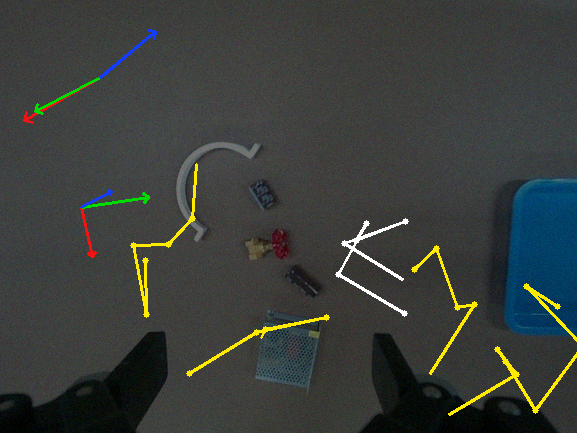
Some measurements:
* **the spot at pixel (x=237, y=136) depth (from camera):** 603 millimeters.
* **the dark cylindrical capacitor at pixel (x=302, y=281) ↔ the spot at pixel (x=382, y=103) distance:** 331 millimeters.
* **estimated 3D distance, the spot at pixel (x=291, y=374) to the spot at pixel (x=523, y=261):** 451 millimeters.
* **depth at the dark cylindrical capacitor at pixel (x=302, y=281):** 609 millimeters.
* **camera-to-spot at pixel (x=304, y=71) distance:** 581 millimeters.
